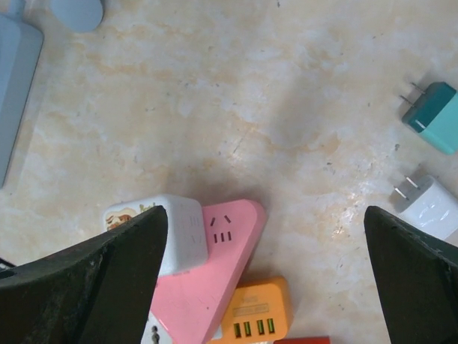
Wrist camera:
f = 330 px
In standard pixel coordinates, does the plug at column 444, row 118 have a larger x-coordinate than the socket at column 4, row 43?
Options: no | yes
=> yes
In a top-to-bottom list of what's in the photo, would the socket be placed after the plug?
Options: yes | no
=> no
If the socket were nudged slightly leftward in the image, would it get farther sideways from the plug?
Options: yes | no
=> yes
